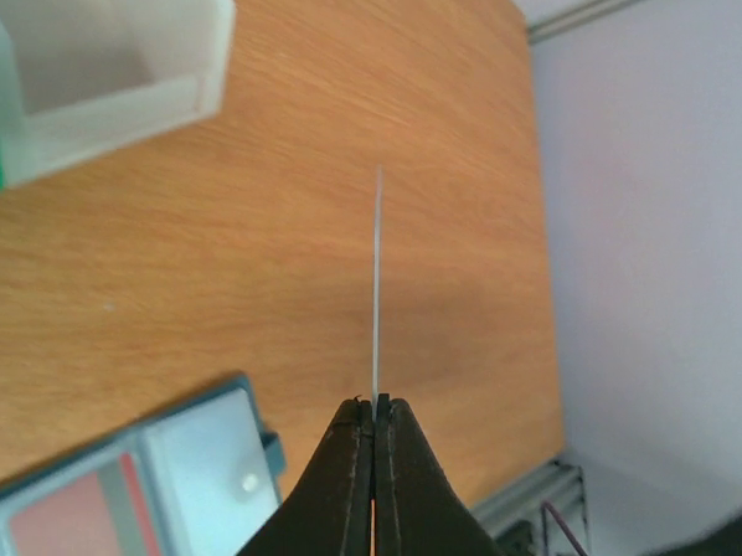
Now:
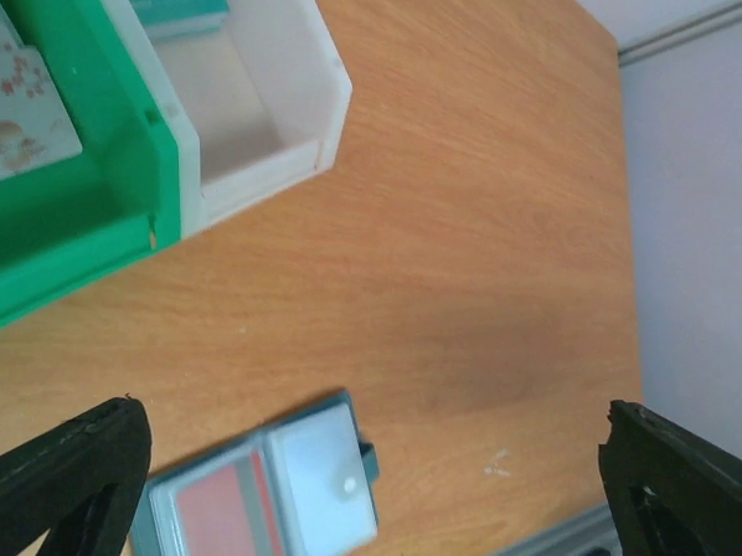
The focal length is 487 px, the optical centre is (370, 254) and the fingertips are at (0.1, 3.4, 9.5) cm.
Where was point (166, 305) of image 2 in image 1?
out of view
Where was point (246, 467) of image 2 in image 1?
[113, 474]
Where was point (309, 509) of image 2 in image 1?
[200, 516]
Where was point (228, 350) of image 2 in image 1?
[89, 331]
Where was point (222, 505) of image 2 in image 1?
[80, 525]
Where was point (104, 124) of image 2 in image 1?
out of view
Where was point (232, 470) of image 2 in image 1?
[94, 480]
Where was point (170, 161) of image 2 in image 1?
out of view
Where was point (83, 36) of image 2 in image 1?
out of view
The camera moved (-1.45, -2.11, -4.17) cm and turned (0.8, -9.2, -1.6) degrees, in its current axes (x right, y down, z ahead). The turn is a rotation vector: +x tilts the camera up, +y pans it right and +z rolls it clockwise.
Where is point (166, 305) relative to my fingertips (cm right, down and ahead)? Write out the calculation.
Same point in image 1: out of view, so can't triangulate
Depth ≈ 28.6 cm
Right of the camera = (x − centre x) × depth ÷ focal length = (166 − 370) × 28.6 ÷ 487 = -12.0 cm
Down from the camera = (y − centre y) × depth ÷ focal length = (305 − 254) × 28.6 ÷ 487 = 3.0 cm
Offset = (right, down, depth) − fingertips = (-12.0, 3.0, 28.6) − (0.1, 3.4, 9.5) = (-12.1, -0.4, 19.1) cm
Between the fingers? no
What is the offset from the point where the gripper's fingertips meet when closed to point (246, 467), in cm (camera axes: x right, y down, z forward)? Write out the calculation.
Same point in image 1: (113, 474)
Lens distortion: small
Corrected for the turn = (113, 474) rotated by (-0.8, 9.2, 1.6) degrees = (199, 461)
Parallax in x = 199 − 246 = -47 px
Pixels from centre = 199 − 370 = -171 px
Depth = (focal length × move right − pixels from centre × move ahead) ÷ parallax = (487 × (-1.45) − (-171) × (-4.17)) ÷ (-47) = (-706.15 − 713.07) ÷ (-47) = -1419.22 ÷ (-47) = 30.2 cm
Right of the camera = (x − centre x) × depth ÷ focal length = (246 − 370) × 30.2 ÷ 487 = -7.7 cm
Down from the camera = (y − centre y) × depth ÷ focal length = (467 − 254) × 30.2 ÷ 487 = 13.2 cm
Offset = (right, down, depth) − fingertips = (-7.7, 13.2, 30.2) − (0.1, 3.4, 9.5) = (-7.8, 9.8, 20.7) cm
Between the fingers? no
